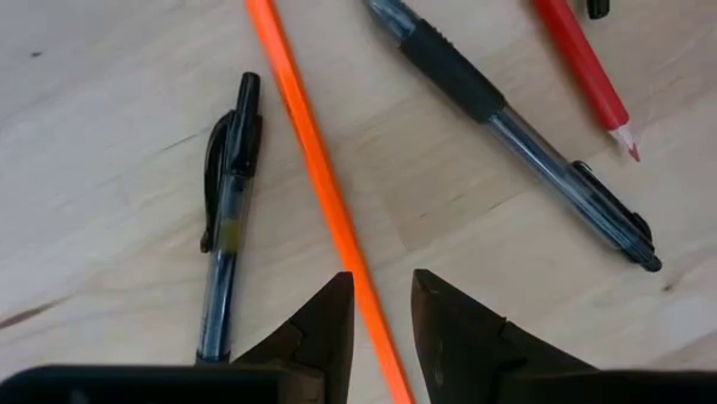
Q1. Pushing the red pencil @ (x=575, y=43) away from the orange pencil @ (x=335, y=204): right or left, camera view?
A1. Right

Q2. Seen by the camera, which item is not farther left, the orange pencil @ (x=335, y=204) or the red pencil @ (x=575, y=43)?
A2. The red pencil

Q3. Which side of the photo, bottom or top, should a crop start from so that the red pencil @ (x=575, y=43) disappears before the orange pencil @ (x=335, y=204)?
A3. Top

